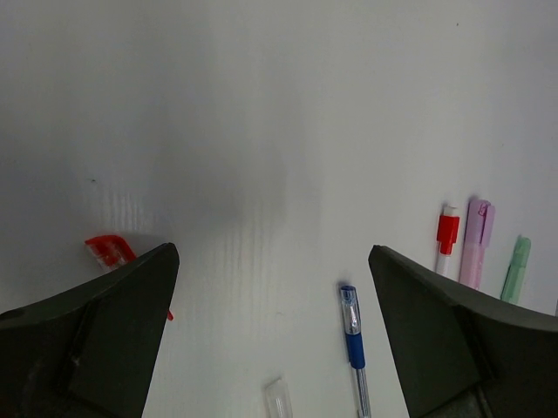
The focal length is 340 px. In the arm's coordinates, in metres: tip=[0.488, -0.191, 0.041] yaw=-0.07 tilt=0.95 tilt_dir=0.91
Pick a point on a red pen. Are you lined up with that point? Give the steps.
Red pen: pixel (448, 226)
Going straight down, the gripper lands at: (238, 243)
Error right in the picture ≈ 0.202 m
Error up in the picture ≈ -0.010 m, after correcting for the viewing angle (in raw pixels, the point is above the landing spot)
Picture right, in the arm's axes = (cos(yaw), sin(yaw)) = (cos(-0.07), sin(-0.07)) = (0.998, -0.070)
Picture up, in the arm's axes = (-sin(yaw), cos(yaw)) = (0.070, 0.998)
Move = error right * picture right + error up * picture up = 0.202 * (0.998, -0.070) + (-0.010) * (0.070, 0.998) = (0.201, -0.024) m
New position = tip + move = (0.488, -0.191) + (0.201, -0.024) = (0.689, -0.215) m
Length of the move = sqrt(0.201^2 + (-0.024)^2) = 0.202 m
Lined up (within 0.02 m)? 0.202 >= 0.02, so no
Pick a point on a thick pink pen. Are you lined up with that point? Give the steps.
Thick pink pen: pixel (481, 211)
Going straight down, the gripper lands at: (238, 243)
Error right in the picture ≈ 0.256 m
Error up in the picture ≈ 0.001 m
Picture right, in the arm's axes = (cos(yaw), sin(yaw)) = (cos(-0.07), sin(-0.07)) = (0.998, -0.070)
Picture up, in the arm's axes = (-sin(yaw), cos(yaw)) = (0.070, 0.998)
Move = error right * picture right + error up * picture up = 0.256 * (0.998, -0.070) + 0.001 * (0.070, 0.998) = (0.256, -0.017) m
New position = tip + move = (0.488, -0.191) + (0.256, -0.017) = (0.744, -0.208) m
Length of the move = sqrt(0.256^2 + (-0.017)^2) = 0.257 m
Lined up (within 0.02 m)? 0.257 >= 0.02, so no
